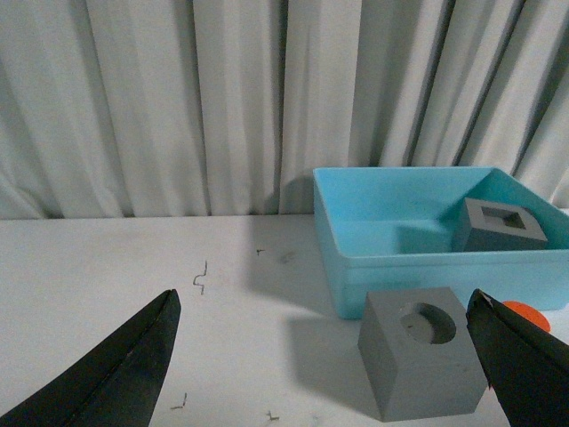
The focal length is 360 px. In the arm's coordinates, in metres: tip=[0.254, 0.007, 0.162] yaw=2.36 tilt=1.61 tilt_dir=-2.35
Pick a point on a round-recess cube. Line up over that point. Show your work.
Round-recess cube: at (423, 366)
Where the gripper would land: below the image
Gap right in the image ≈ 0.110 m
Gap up in the image ≈ 0.115 m
Image right, in the arm's axes = (cos(yaw), sin(yaw)) = (cos(2.36), sin(2.36)) = (-0.710, 0.704)
Image up, in the arm's axes = (-sin(yaw), cos(yaw)) = (-0.704, -0.710)
Move = gap right × image right + gap up × image up = 0.110 × (-0.710, 0.704) + 0.115 × (-0.704, -0.710) = (-0.159, -0.004) m
Target = tip + move = (0.254, 0.007) + (-0.159, -0.004) = (0.095, 0.003) m
Length of the move = √((-0.159)² + (-0.004)²) = 0.159 m
Lined up already (within 0.02 m)? 0.159 ≥ 0.02, so no
